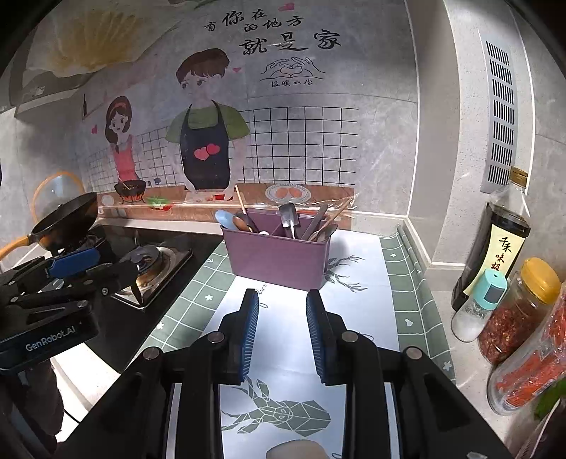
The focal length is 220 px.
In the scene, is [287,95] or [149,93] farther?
[149,93]

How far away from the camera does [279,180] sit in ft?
1.758

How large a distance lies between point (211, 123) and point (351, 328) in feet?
1.839

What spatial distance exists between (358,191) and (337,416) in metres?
0.466

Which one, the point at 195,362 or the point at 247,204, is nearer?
the point at 195,362

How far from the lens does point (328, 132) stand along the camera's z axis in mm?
445

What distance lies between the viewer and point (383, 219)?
504mm

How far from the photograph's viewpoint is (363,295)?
1.173ft

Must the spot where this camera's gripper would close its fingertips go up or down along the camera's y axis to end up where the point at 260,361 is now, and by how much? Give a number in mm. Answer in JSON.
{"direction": "down", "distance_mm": 129}

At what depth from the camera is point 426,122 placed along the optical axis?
1.096ft

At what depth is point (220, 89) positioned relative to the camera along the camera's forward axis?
43.5 cm

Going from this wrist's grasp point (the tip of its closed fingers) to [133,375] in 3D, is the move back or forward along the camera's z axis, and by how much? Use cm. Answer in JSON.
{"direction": "back", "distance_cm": 7.8}

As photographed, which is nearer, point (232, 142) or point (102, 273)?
point (102, 273)

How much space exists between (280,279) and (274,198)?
254mm

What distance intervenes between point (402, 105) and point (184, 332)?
621 millimetres

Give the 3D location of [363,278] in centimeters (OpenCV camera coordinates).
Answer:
(15.7, 7.4, 39.6)

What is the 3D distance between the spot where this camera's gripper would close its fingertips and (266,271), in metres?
0.262

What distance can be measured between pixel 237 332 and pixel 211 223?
58.8cm

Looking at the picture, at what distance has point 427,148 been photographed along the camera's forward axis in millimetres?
347

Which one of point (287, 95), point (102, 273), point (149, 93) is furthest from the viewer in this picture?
point (149, 93)

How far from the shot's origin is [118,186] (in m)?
0.686

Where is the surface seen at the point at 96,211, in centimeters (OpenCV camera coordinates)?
(-64.4, -9.9, 54.5)

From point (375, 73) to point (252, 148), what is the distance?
0.355 meters

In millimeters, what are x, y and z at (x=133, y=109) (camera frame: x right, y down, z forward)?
(-497, -437, 502)

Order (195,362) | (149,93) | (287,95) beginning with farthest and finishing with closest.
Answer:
1. (149,93)
2. (287,95)
3. (195,362)

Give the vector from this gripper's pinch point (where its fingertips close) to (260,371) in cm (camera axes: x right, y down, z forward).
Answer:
(-3.0, 13.7, 12.1)

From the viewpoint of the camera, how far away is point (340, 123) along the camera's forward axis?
0.426 meters
